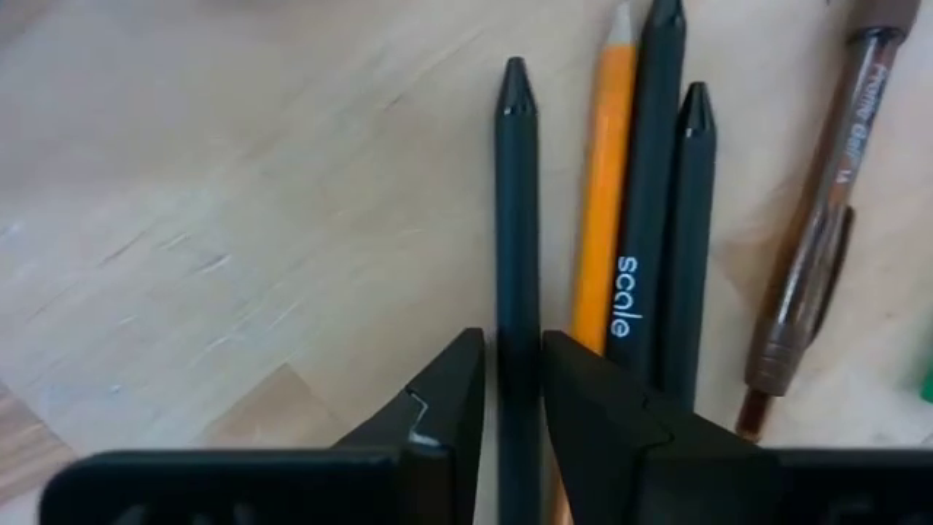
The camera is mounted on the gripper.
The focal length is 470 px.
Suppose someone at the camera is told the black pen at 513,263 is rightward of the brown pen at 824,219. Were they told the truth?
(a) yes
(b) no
b
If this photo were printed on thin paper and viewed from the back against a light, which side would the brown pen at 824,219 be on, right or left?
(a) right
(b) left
b
